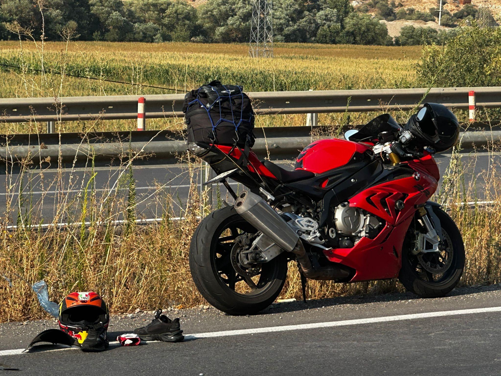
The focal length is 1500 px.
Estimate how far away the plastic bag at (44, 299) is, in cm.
1062.5
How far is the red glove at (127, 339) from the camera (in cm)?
918.7
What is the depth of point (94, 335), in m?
9.02
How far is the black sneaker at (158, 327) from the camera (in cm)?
942.2
